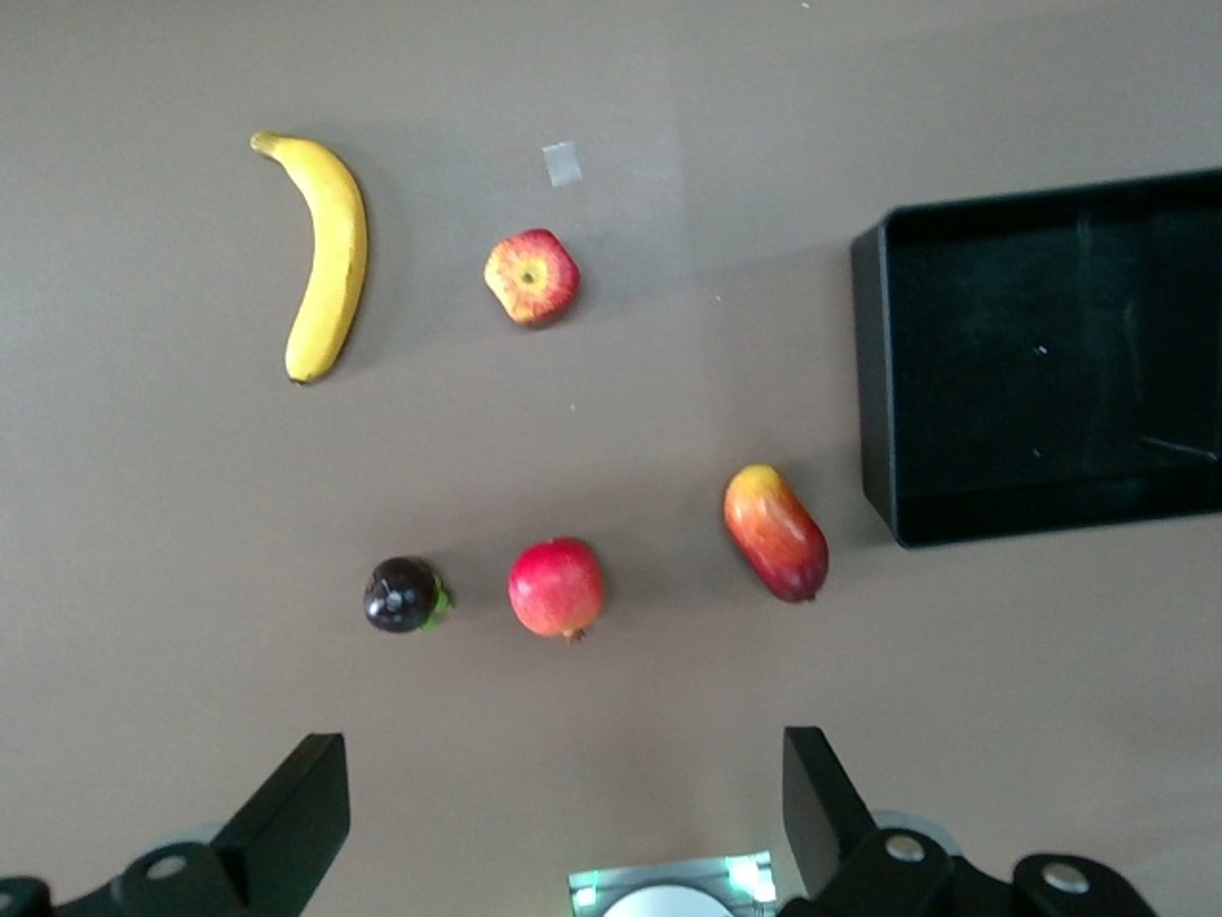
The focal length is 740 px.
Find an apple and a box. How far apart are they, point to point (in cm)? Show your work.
Apple: pixel (533, 279), depth ≈ 53.5 cm
Box: pixel (867, 383), depth ≈ 57.4 cm
Difference across the image ≈ 26.5 cm
Depth difference = 57.4 − 53.5 = 3.9 cm
Distance = √(difference across the image² + depth difference²) = √(26.5² + 3.9²) = 26.8 cm
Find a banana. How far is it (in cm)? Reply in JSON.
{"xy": [331, 253], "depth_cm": 55.3}
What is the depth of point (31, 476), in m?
0.62
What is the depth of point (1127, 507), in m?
0.55
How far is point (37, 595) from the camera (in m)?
0.65
